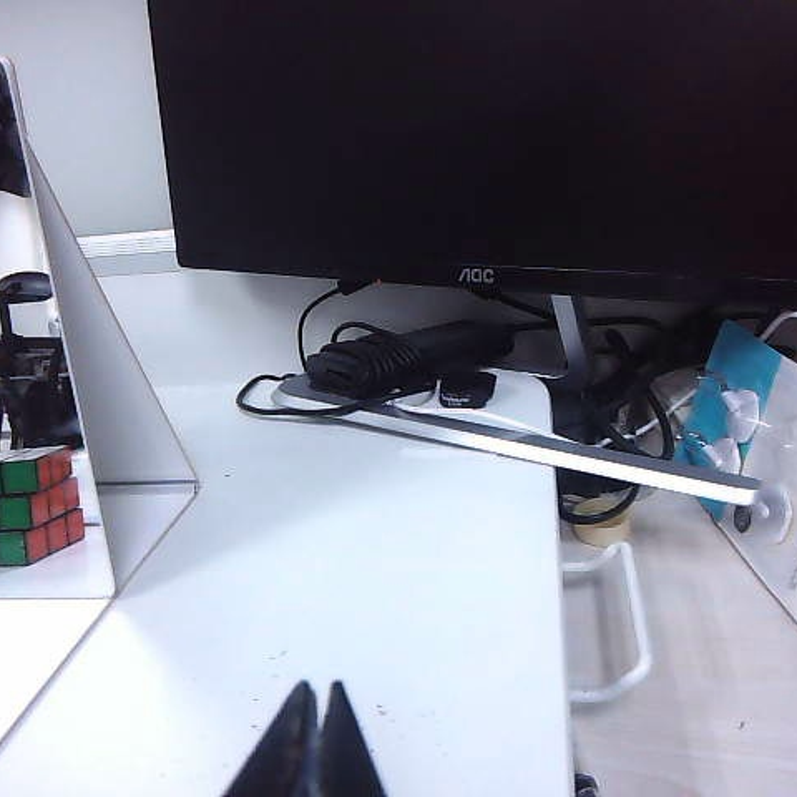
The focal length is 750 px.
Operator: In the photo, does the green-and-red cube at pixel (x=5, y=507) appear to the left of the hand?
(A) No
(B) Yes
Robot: B
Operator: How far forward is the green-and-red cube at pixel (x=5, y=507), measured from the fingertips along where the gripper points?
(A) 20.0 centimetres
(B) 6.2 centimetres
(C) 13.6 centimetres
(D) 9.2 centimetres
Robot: A
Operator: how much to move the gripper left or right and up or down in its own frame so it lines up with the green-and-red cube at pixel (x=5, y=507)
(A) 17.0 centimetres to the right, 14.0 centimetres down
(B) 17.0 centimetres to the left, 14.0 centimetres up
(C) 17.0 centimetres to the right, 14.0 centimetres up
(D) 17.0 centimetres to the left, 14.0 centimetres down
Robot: D
